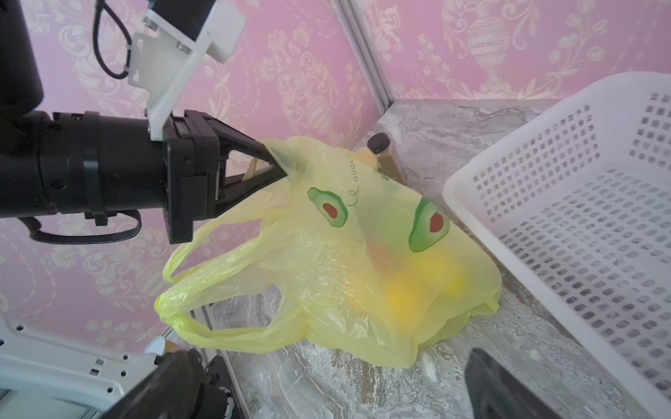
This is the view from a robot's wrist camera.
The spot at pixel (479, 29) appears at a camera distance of 54.7 centimeters.
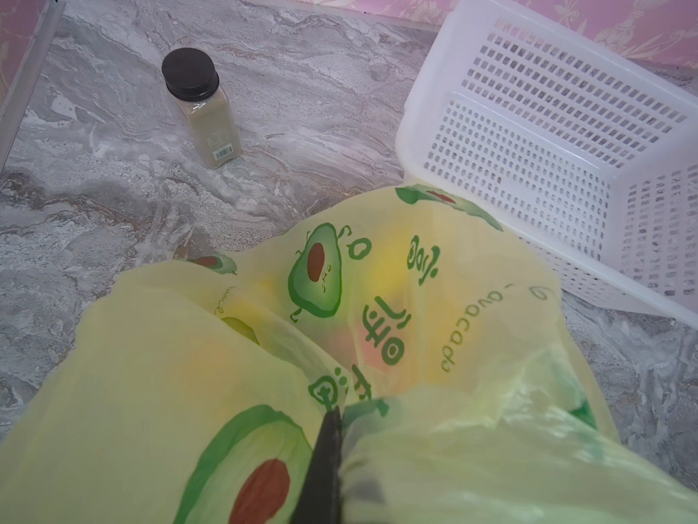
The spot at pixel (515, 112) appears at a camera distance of 41.2 centimeters.
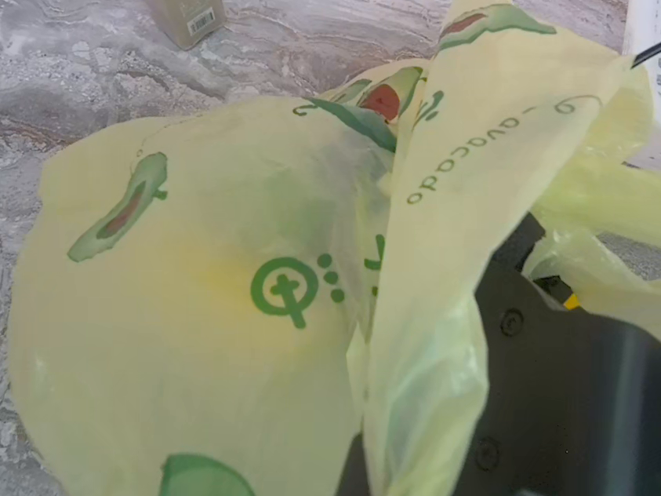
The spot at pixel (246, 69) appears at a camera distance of 39.3 centimeters.
